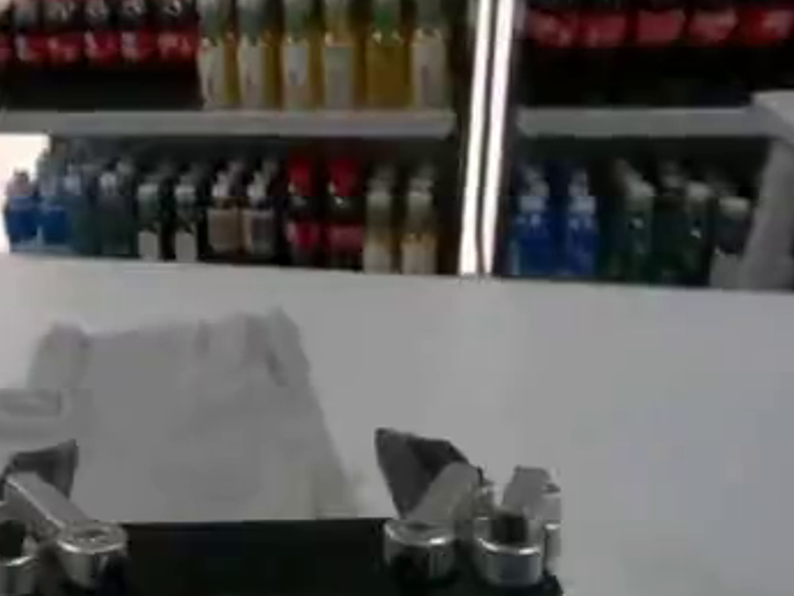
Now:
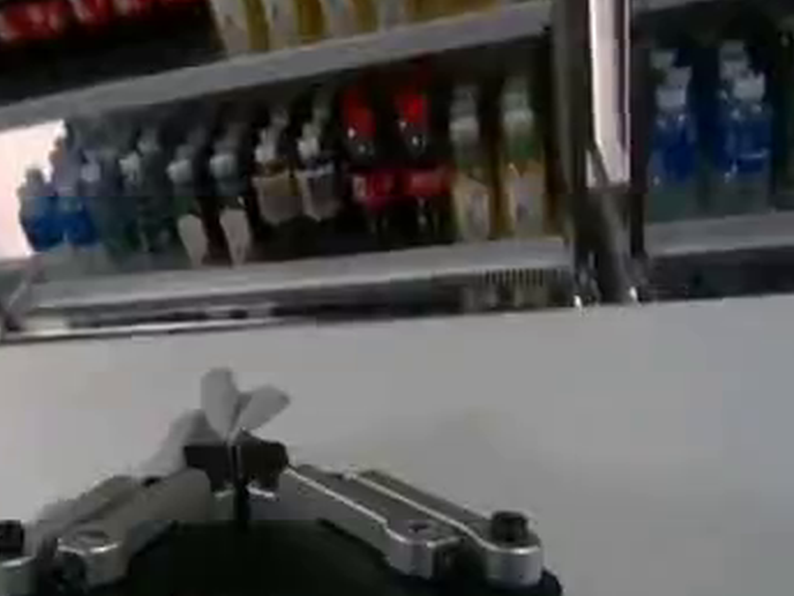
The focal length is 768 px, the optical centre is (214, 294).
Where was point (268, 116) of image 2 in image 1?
[226, 162]
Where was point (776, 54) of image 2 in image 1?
[606, 185]
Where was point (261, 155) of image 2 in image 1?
[217, 192]
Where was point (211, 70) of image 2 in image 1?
[190, 117]
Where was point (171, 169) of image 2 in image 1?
[141, 191]
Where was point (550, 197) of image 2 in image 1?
[438, 264]
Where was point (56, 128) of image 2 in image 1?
[42, 141]
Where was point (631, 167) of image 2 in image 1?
[495, 248]
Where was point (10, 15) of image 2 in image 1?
[32, 41]
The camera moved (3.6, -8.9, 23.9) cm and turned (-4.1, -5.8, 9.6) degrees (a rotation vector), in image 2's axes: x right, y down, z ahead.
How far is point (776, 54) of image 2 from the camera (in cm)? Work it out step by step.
Same point in image 1: (606, 185)
Lens distortion: too large to triangulate
Depth: about 95.0 cm
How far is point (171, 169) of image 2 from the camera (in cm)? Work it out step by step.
Same point in image 1: (141, 191)
Lens distortion: small
Corrected for the turn = (141, 191) rotated by (4.1, 5.8, -9.6) degrees = (197, 143)
Shift in x = 197 - 171 = 26 px
Pixels from centre = 197 - 214 = -17 px
Depth = (focal length * move right - pixels from centre * move ahead) / shift = (768 * 3.6 - (-17) * 23.9) / 26 = (2764.8 - (-406.3)) / 26 = 3171.1 / 26 = 122.0 cm
